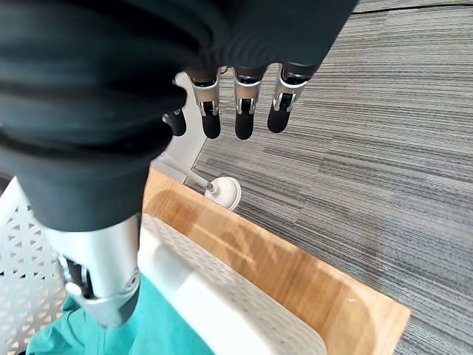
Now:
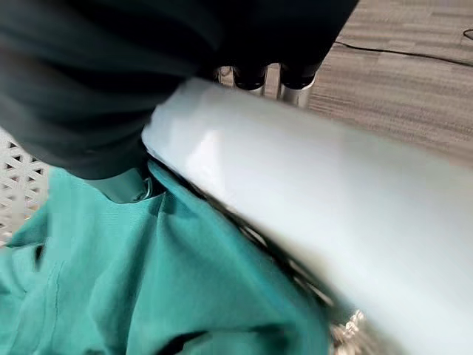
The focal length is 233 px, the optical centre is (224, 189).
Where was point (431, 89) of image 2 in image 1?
[450, 41]
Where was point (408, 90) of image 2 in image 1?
[425, 46]
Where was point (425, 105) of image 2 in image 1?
[447, 59]
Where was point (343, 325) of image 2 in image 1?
out of view
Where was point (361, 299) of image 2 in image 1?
out of view
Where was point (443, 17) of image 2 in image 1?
out of view
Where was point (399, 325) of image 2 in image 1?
out of view
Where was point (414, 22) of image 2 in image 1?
out of view
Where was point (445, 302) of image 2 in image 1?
out of view
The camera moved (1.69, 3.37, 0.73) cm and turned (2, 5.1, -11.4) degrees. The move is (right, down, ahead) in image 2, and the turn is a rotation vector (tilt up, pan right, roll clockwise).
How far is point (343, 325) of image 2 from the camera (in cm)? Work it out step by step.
Same point in image 1: out of view, so can't triangulate
Depth by eye ≈ 6.5 cm
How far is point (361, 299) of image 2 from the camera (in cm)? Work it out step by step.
Same point in image 1: out of view, so can't triangulate
Depth by eye ≈ 5.8 cm
